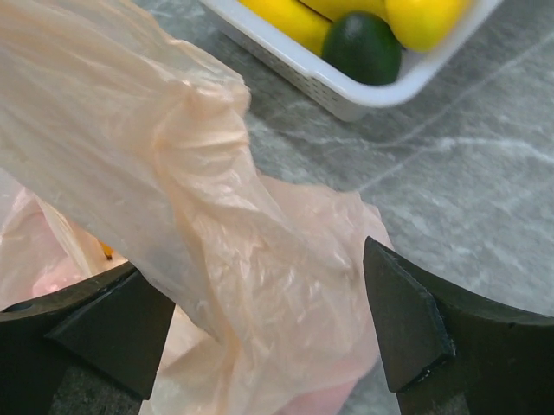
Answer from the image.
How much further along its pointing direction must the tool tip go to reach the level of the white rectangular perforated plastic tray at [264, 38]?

Roughly 0.160 m

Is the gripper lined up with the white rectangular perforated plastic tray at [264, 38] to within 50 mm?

Yes

